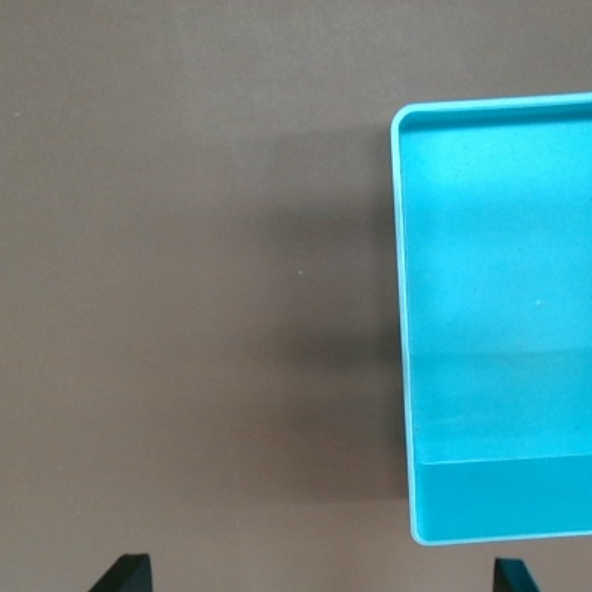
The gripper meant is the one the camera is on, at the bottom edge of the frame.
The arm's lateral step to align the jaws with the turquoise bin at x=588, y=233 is 0.190 metres to the right.
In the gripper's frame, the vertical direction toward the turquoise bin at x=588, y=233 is up.
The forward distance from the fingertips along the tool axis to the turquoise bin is 0.310 metres.
